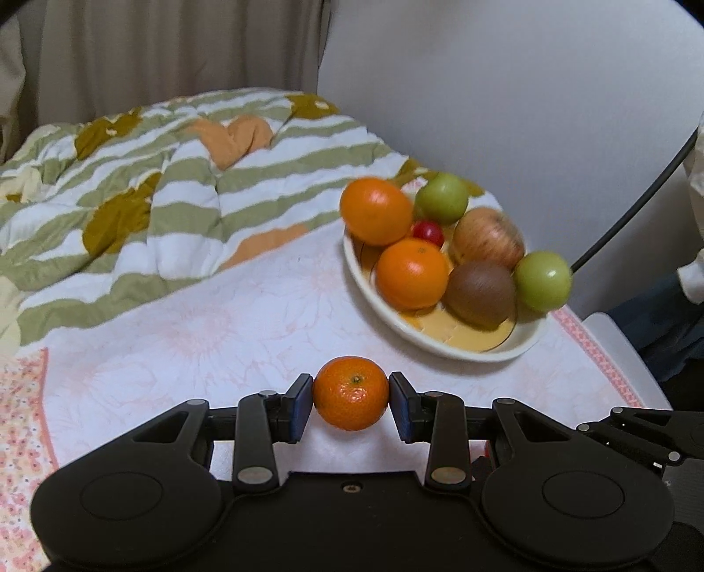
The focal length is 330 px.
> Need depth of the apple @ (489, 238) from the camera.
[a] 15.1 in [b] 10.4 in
b
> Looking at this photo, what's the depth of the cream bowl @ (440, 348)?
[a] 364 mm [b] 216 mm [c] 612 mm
b
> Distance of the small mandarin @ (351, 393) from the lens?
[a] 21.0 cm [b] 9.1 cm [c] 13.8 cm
c
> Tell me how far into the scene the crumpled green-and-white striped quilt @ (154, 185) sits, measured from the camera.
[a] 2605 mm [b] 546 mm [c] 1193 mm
b
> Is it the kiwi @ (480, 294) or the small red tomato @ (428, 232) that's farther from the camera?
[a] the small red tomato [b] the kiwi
a
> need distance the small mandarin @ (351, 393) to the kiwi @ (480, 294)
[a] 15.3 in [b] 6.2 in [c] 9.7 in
b
